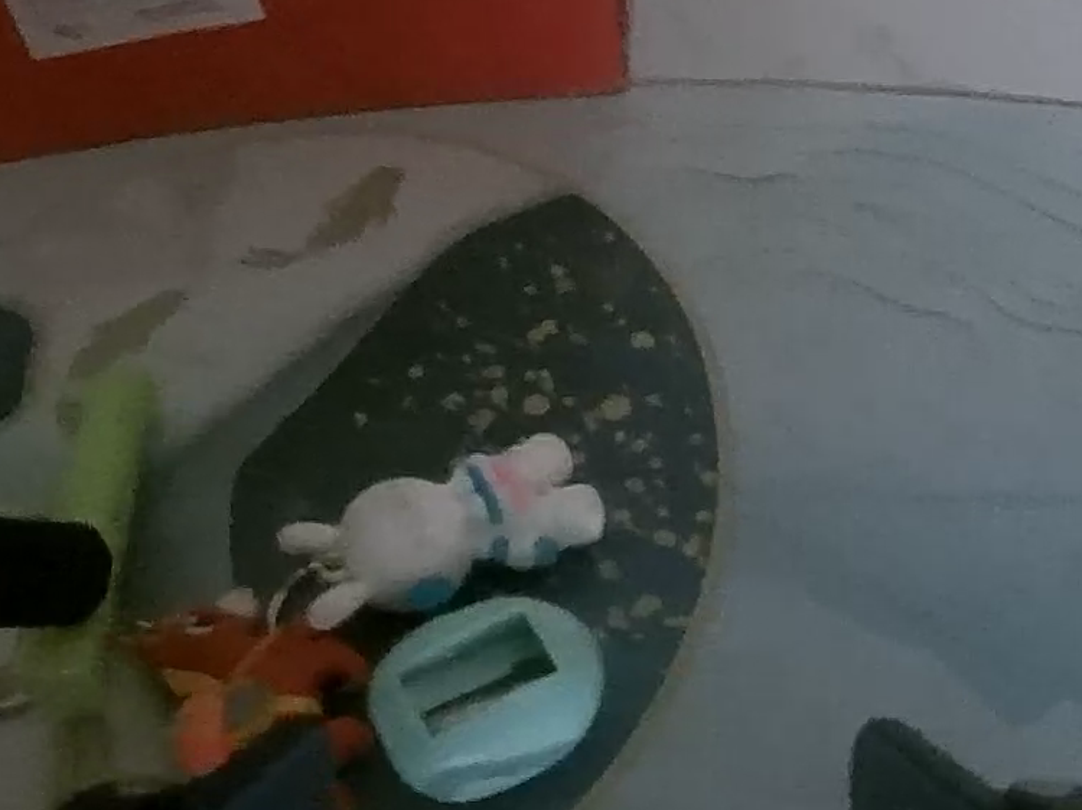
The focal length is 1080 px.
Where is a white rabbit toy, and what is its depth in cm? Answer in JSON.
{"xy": [450, 536], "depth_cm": 18.2}
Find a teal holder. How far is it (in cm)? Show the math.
Pixel: (486, 692)
Opposite edges: (384, 753), (595, 636)
Size in the image = √((595 - 384)² + (753 - 636)²) = 241 px
Actual size ≈ 3.8 cm
Depth = focal length · actual size / size in the image = 1080 · 3.8 / 241 = 17.0 cm
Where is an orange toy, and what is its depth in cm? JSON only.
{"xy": [248, 688], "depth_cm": 17.1}
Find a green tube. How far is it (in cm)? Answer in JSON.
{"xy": [104, 483], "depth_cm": 20.2}
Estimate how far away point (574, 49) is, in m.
0.273
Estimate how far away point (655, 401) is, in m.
0.219
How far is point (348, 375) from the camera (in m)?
0.231
